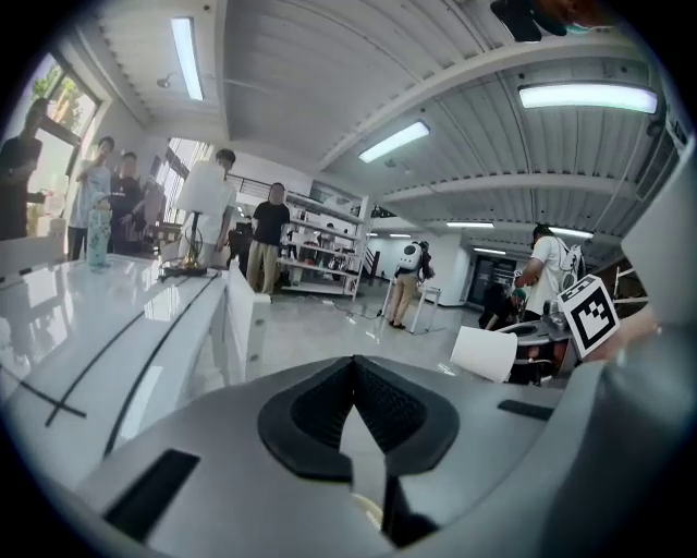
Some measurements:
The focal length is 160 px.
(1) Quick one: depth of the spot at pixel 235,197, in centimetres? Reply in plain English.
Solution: From the lens, the spot at pixel 235,197 is about 138.3 cm away.
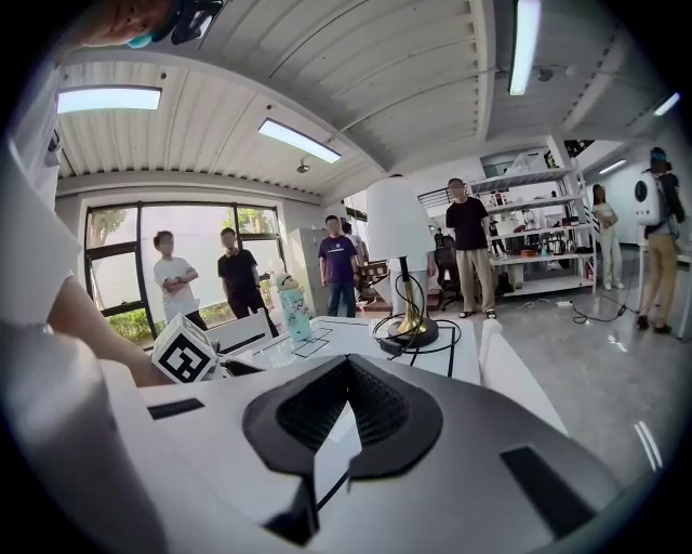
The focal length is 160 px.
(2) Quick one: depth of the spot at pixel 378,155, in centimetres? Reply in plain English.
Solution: From the lens, the spot at pixel 378,155 is about 263.7 cm away.
